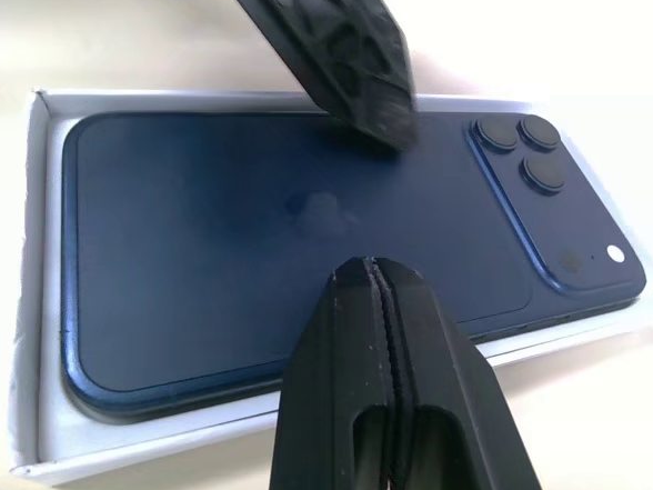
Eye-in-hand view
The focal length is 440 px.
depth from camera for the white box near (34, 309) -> 86 mm
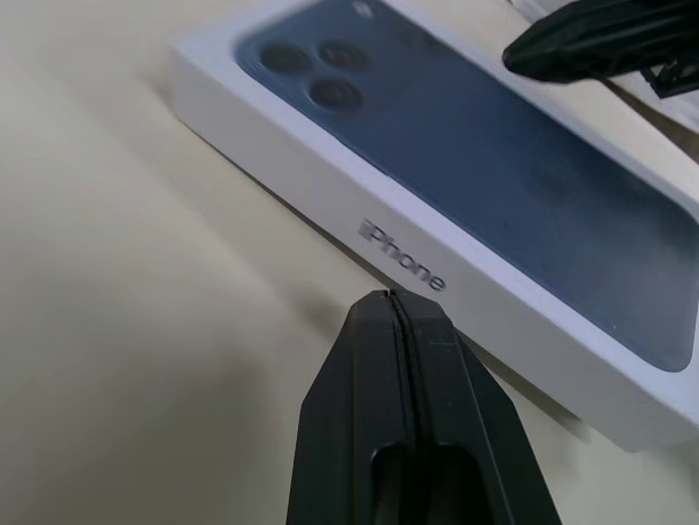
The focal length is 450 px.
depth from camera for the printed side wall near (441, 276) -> 110 mm
